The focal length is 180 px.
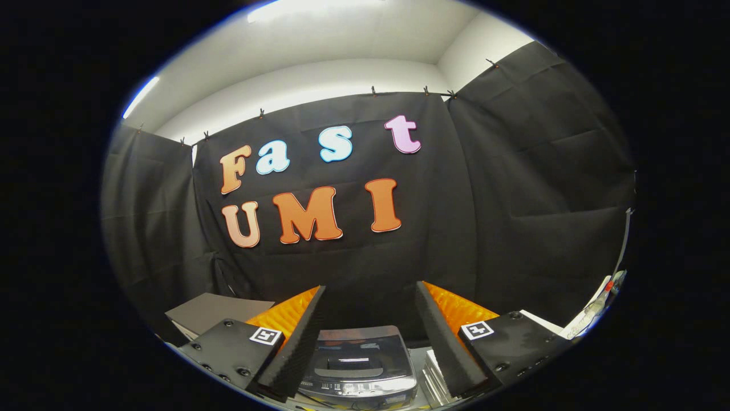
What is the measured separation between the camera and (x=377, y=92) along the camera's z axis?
1136 mm

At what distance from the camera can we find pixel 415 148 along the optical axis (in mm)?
1053

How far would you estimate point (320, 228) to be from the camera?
998mm

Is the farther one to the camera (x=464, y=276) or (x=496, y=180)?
(x=464, y=276)

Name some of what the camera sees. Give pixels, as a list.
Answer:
- small grey top-loading washing machine (359, 365)
- small bottle (593, 311)

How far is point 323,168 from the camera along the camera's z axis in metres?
1.013

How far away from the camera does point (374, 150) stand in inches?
40.63

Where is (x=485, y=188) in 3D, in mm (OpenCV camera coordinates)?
(711, -140, 966)

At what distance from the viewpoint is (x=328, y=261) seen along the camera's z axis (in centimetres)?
100.0

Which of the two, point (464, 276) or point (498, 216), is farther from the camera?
point (464, 276)

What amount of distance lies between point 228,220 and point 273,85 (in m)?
1.365

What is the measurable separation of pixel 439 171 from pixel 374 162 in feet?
1.329

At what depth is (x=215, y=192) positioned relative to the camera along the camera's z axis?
951 mm

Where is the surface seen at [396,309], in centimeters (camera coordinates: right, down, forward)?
(16.6, 74.6, 100.4)

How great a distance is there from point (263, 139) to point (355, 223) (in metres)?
0.891

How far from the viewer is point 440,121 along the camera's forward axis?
42.55 inches

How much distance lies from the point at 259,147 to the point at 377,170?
0.808 meters
